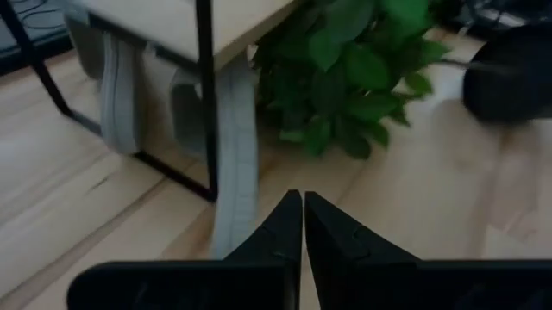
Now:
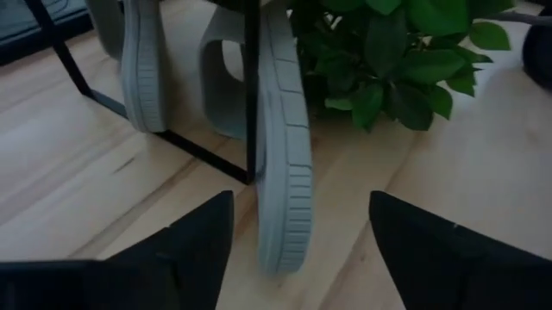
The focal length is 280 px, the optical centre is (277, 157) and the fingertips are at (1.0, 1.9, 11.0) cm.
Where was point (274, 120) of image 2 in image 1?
[228, 156]
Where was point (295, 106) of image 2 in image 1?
[246, 144]
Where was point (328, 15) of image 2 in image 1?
[283, 61]
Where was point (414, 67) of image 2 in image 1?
[354, 108]
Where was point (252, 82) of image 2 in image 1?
[212, 122]
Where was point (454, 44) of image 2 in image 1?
[387, 90]
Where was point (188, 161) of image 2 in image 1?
[159, 180]
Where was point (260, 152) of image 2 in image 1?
[218, 180]
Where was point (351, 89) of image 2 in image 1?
[304, 122]
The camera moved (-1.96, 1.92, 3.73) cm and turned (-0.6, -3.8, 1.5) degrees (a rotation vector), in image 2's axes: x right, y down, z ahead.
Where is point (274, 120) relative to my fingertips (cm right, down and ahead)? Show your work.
In image 1: (228, 156)
Lens distortion: small
Corrected for the turn = (228, 156) rotated by (0.6, 3.8, -1.5) degrees = (247, 154)
Shift in y = 154 - 120 = 34 px
Pixels from centre = 154 - 157 = -3 px
Depth = (focal length × move down - pixels from centre × move ahead) / shift = (280 × 1.92 - (-3) × 3.73) / 34 = (537.6 - (-11.19)) / 34 = 548.79 / 34 = 16.1 cm
Right of the camera = (x - centre x) × depth / focal length = (274 - 277) × 16.1 / 280 = -0.2 cm
Down from the camera = (y - centre y) × depth / focal length = (120 - 157) × 16.1 / 280 = -2.1 cm
Offset = (right, down, depth) - fingertips = (-0.2, -2.1, 16.1) - (1.0, 1.9, 11.0) = (-1.2, -4.0, 5.1) cm
Between the fingers? no
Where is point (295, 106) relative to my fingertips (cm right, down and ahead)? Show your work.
In image 1: (246, 144)
Lens distortion: small
Corrected for the turn = (246, 144) rotated by (0.6, 3.8, -1.5) degrees = (264, 142)
Shift in y = 142 - 106 = 36 px
Pixels from centre = 142 - 157 = -15 px
Depth = (focal length × move down - pixels from centre × move ahead) / shift = (280 × 1.92 - (-15) × 3.73) / 36 = (537.6 - (-55.95)) / 36 = 593.55 / 36 = 16.5 cm
Right of the camera = (x - centre x) × depth / focal length = (295 - 277) × 16.5 / 280 = 1.1 cm
Down from the camera = (y - centre y) × depth / focal length = (106 - 157) × 16.5 / 280 = -3.0 cm
Offset = (right, down, depth) - fingertips = (1.1, -3.0, 16.5) - (1.0, 1.9, 11.0) = (0.1, -4.9, 5.5) cm
Between the fingers? no
